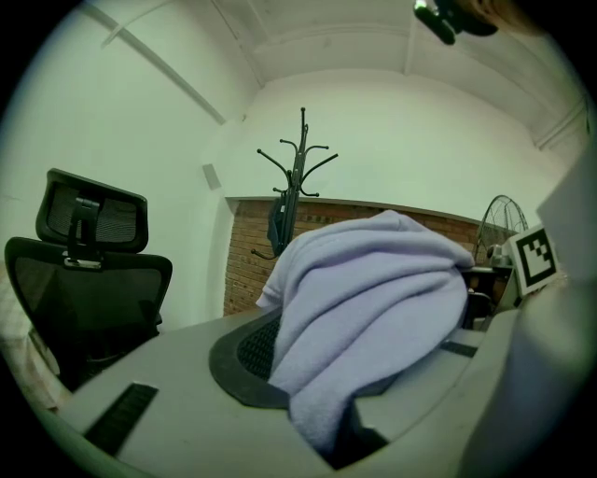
Locate the rack and estimate the distance from the camera (centimetres).
column 298, row 171, 60.5 centimeters
Distance of pixel column 289, row 176 from the lens?
51.6 centimeters.
Depth reading at pixel column 395, row 133?
75.2 centimeters.
